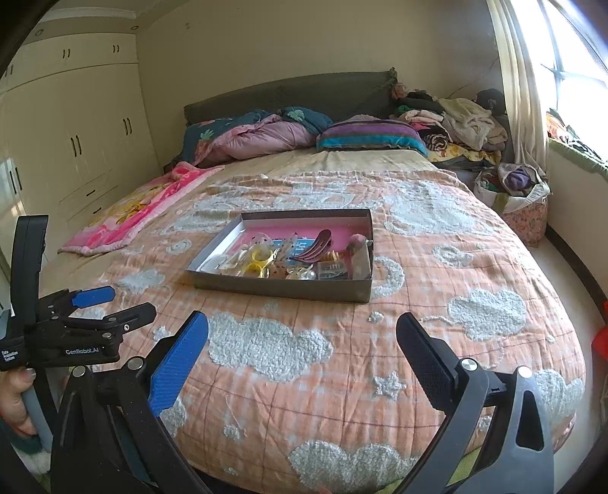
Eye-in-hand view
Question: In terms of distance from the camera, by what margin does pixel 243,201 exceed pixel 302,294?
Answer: ~37.8 cm

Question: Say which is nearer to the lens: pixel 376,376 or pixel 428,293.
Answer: pixel 376,376

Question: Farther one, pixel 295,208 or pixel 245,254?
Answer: pixel 295,208

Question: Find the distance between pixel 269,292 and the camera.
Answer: ~33.8 cm

